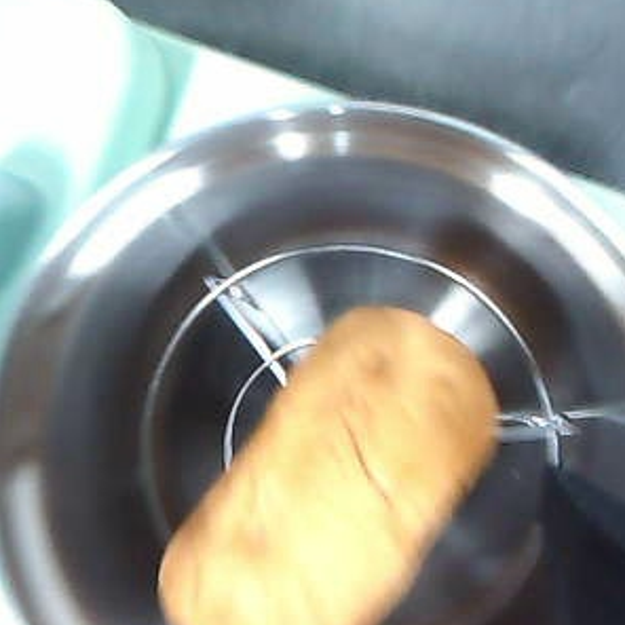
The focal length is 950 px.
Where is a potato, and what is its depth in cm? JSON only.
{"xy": [309, 539], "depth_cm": 19.7}
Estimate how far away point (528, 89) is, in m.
0.330
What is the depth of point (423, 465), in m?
0.197
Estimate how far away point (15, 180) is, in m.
0.261
